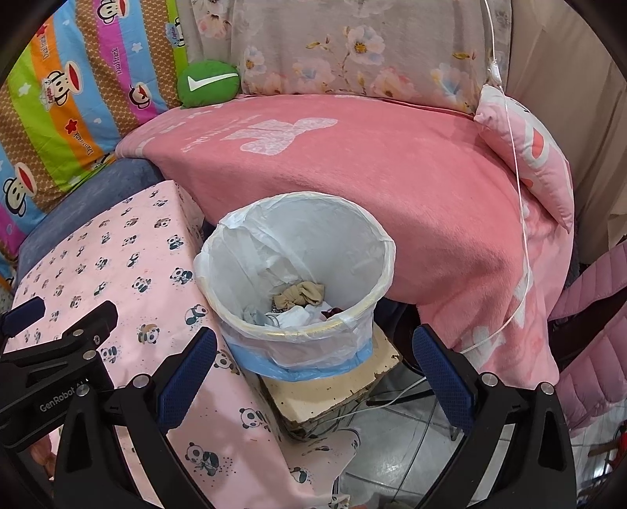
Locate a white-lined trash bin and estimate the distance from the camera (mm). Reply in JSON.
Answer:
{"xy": [376, 243], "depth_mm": 319}

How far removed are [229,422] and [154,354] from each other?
0.119m

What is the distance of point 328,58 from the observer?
71.1 centimetres

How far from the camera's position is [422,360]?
9.8 centimetres

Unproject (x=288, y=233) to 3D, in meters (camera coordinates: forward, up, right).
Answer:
(0.414, 0.051, -0.045)

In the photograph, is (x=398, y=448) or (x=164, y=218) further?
(x=398, y=448)

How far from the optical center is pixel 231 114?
2.391 feet

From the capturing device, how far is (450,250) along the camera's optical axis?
30.2 cm

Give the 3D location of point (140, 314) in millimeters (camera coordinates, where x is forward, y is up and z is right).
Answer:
(248, -65, -223)

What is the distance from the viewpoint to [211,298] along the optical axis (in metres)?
0.245

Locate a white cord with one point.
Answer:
[517,176]

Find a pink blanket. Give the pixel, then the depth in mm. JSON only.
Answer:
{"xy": [392, 165], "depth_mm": 388}

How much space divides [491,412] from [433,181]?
381 millimetres

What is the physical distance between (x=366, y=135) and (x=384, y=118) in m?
0.174

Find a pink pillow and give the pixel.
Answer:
[529, 149]

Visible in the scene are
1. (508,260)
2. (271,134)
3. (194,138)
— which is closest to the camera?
(508,260)

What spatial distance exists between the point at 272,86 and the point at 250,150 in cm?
81.7

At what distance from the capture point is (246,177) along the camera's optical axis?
0.439m

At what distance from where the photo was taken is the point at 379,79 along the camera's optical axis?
0.698m

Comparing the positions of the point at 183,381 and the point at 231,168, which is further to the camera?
the point at 231,168

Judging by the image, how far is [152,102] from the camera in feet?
2.631
